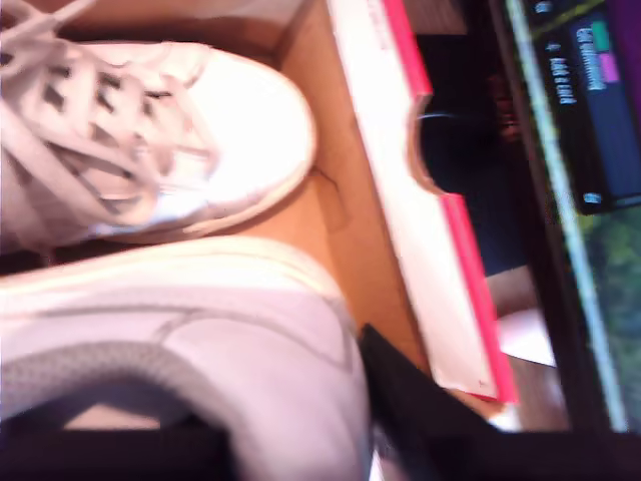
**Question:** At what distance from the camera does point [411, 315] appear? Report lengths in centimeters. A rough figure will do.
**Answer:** 22 cm

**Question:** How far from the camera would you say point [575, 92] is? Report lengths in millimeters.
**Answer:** 181 mm

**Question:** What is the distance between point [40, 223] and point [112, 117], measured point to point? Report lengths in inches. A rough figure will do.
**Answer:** 2 in

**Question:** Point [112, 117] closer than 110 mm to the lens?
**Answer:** Nope

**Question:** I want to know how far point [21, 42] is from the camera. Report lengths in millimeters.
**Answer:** 144 mm

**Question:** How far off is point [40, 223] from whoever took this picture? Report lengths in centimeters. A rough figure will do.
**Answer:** 16 cm

